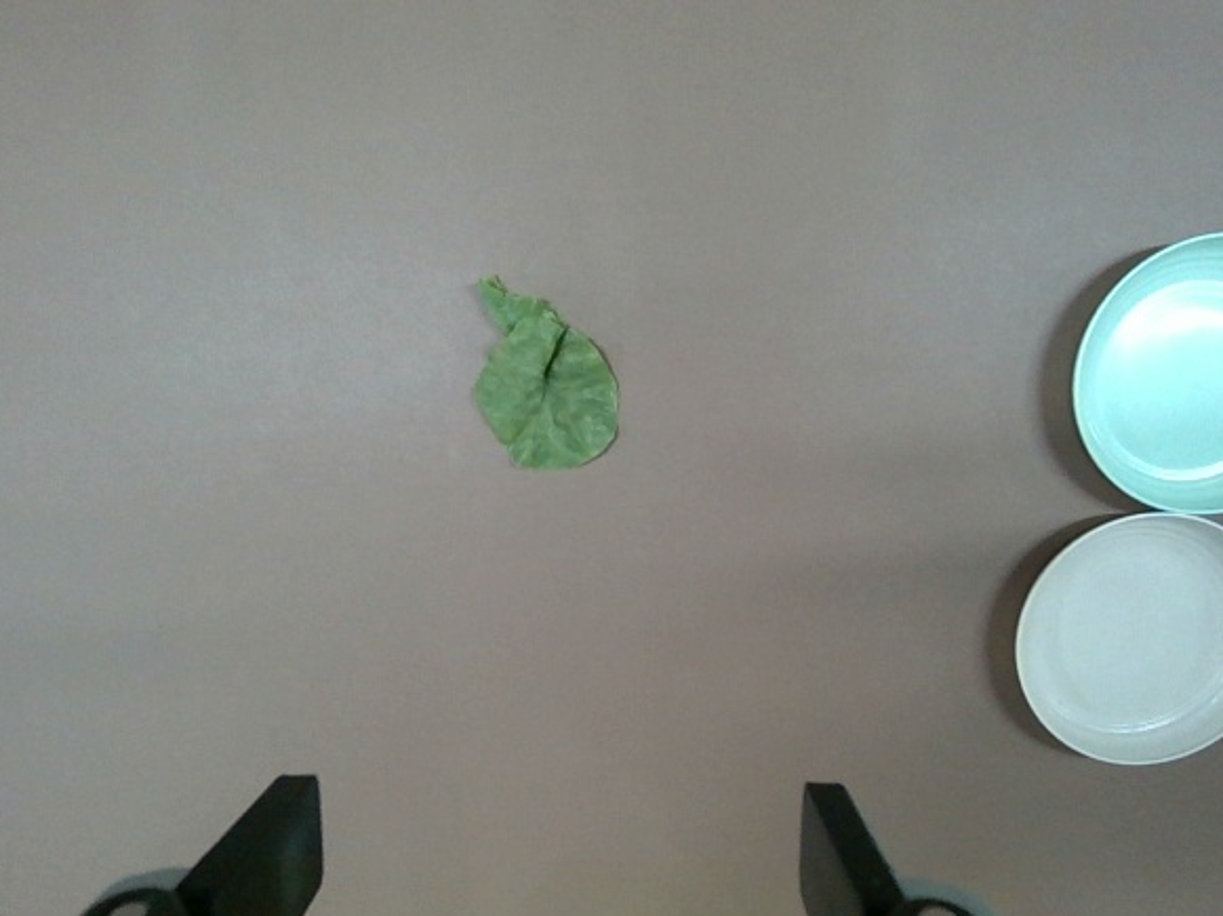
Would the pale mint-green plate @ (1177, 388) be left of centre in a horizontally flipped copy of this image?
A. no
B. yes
B. yes
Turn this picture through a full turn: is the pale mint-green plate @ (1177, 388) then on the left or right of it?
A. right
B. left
A. right
